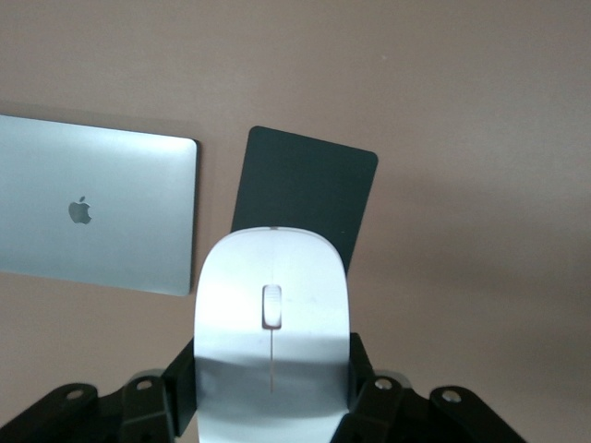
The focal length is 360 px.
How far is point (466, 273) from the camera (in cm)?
47.7
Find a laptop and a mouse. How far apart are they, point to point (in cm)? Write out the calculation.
Laptop: pixel (92, 217), depth ≈ 46.9 cm
Mouse: pixel (272, 318), depth ≈ 12.8 cm
Offset across the image ≈ 26.6 cm
Depth offset = 46.9 − 12.8 = 34.1 cm
Total distance = √(offset across the image² + depth offset²) = √(26.6² + 34.1²) = 43.2 cm
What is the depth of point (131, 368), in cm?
53.1
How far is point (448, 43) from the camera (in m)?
0.413
